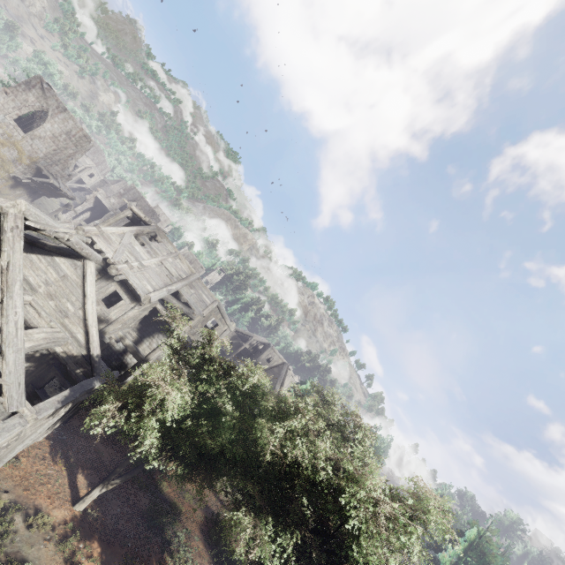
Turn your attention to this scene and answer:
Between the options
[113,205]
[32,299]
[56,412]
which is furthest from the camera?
[113,205]

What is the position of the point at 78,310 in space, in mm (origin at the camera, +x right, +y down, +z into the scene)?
(-8540, 1162, 11805)

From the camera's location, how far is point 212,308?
20.0 meters

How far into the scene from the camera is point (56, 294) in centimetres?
1170

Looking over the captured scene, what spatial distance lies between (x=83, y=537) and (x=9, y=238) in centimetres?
949

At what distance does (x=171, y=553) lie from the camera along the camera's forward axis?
1083cm

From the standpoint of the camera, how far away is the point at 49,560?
7.95 metres

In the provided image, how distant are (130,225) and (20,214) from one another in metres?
15.9

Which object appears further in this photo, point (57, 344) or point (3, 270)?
point (57, 344)

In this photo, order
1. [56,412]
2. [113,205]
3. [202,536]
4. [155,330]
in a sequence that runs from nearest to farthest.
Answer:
[56,412] → [202,536] → [155,330] → [113,205]

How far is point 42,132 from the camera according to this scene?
82.1 ft

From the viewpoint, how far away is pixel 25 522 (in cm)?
845

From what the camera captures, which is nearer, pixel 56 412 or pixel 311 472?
pixel 311 472

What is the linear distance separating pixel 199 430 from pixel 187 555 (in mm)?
6895

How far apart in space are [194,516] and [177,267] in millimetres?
14230

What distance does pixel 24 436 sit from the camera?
759 centimetres

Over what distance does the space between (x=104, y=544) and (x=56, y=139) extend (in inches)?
1195

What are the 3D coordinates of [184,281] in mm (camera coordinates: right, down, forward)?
(-6496, -88, 18812)

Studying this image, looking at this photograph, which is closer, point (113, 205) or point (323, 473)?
point (323, 473)

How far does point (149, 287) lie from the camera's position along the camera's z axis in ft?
52.8

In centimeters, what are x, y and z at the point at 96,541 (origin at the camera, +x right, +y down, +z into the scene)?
(-602, 839, 915)

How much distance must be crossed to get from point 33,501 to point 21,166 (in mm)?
27350

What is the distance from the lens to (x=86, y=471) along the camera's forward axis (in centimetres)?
1175
